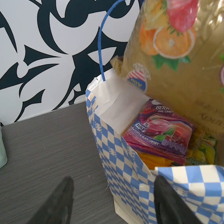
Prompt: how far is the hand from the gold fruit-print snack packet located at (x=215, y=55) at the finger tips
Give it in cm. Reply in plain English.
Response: Straight-line range from the fingertips to the gold fruit-print snack packet located at (x=215, y=55): 14.0 cm.

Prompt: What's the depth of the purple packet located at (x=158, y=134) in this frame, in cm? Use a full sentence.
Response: The camera sees the purple packet located at (x=158, y=134) at a depth of 29.4 cm.

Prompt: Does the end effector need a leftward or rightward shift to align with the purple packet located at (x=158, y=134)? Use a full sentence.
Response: The lateral correction needed for the purple packet located at (x=158, y=134) is to the right.

